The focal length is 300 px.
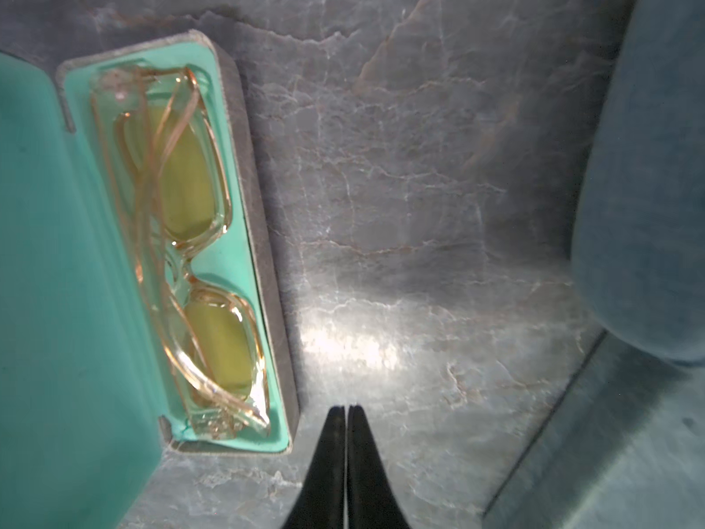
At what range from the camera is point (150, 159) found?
0.377 feet

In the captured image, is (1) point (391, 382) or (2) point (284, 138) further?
(1) point (391, 382)

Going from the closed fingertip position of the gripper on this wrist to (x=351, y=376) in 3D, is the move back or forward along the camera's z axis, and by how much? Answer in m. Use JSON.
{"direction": "forward", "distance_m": 0.048}

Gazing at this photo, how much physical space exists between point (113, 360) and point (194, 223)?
0.209 feet

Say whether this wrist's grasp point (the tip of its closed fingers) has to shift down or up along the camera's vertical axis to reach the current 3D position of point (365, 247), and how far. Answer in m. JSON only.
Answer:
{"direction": "up", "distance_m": 0.055}

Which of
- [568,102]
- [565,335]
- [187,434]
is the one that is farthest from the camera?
[187,434]

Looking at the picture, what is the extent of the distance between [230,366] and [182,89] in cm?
10.9

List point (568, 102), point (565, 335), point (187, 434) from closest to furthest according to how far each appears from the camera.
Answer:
point (568, 102) < point (565, 335) < point (187, 434)

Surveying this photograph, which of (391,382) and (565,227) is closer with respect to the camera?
(565,227)

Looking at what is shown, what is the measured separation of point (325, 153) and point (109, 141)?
0.09 meters

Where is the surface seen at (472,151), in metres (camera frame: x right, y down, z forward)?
(0.045, -0.039, 0.112)

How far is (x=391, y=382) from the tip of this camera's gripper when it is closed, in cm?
5.1

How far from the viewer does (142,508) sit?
189 millimetres

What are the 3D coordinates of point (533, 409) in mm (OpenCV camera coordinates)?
(82, 61, 139)

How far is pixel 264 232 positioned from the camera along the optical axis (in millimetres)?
125

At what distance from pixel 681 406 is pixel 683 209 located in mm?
59

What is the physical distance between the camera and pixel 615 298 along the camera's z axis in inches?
3.55

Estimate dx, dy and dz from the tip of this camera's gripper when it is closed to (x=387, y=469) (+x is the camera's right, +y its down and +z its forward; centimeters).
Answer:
(2.1, 5.0, 6.0)

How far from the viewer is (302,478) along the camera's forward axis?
0.17 metres

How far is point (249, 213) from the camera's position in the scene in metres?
0.12

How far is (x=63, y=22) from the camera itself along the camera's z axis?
0.11m

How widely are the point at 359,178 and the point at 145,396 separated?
135 mm

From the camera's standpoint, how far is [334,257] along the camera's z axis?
129mm

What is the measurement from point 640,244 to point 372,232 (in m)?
0.08

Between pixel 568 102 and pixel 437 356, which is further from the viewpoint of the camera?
pixel 437 356

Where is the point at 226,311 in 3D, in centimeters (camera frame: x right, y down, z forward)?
(-5.7, 1.9, 13.1)

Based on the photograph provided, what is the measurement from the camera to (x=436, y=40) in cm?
10.3
